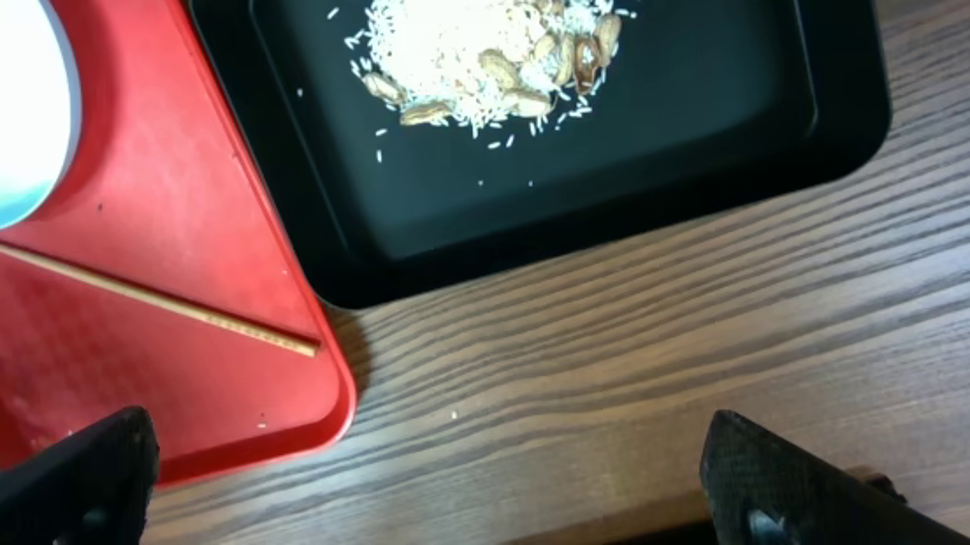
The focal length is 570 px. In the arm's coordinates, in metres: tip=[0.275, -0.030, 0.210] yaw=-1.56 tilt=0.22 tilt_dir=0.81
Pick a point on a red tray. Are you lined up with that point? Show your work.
Red tray: at (53, 352)
Where the gripper would land: (495, 181)
Gap right in the image ≈ -0.301 m
Gap up in the image ≈ -0.133 m
Image right, in the arm's axes = (cos(yaw), sin(yaw)) = (cos(-1.56), sin(-1.56)) = (0.011, -1.000)
Image up, in the arm's axes = (-sin(yaw), cos(yaw)) = (1.000, 0.011)
Move = gap right × image right + gap up × image up = -0.301 × (0.011, -1.000) + (-0.133) × (1.000, 0.011) = (-0.136, 0.300) m
Goal = tip + move = (0.275, -0.030) + (-0.136, 0.300) = (0.139, 0.270) m
Length of the move = √((-0.136)² + 0.300²) = 0.329 m
Lined up (within 0.02 m)? 0.329 ≥ 0.02, so no
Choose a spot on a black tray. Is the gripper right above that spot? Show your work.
Black tray: at (740, 115)
Where the gripper would land: (495, 181)
Gap right in the image ≈ 0.115 m
Gap up in the image ≈ 0.037 m
Image right, in the arm's axes = (cos(yaw), sin(yaw)) = (cos(-1.56), sin(-1.56)) = (0.011, -1.000)
Image up, in the arm's axes = (-sin(yaw), cos(yaw)) = (1.000, 0.011)
Move = gap right × image right + gap up × image up = 0.115 × (0.011, -1.000) + 0.037 × (1.000, 0.011) = (0.038, -0.115) m
Goal = tip + move = (0.275, -0.030) + (0.038, -0.115) = (0.313, -0.145) m
Length of the move = √(0.038² + (-0.115)²) = 0.121 m
Lined up (within 0.02 m)? 0.121 ≥ 0.02, so no
